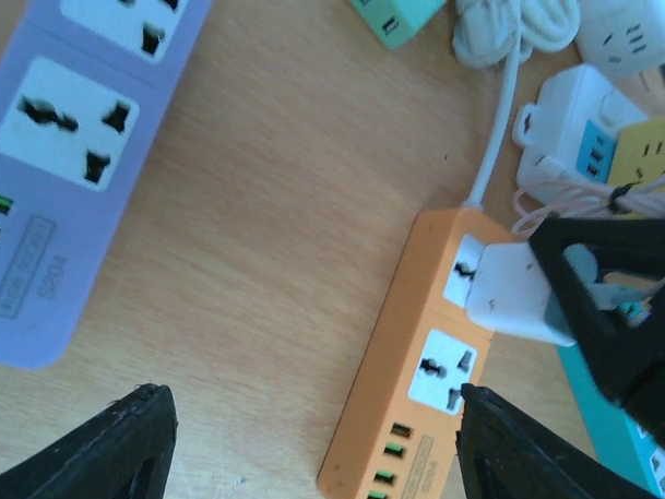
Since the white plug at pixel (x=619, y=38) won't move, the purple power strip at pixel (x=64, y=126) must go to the right in the image to meet it.
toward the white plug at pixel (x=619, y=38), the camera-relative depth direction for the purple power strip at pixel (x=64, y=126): farther
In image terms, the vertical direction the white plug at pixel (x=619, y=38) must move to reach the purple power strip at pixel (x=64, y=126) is down.
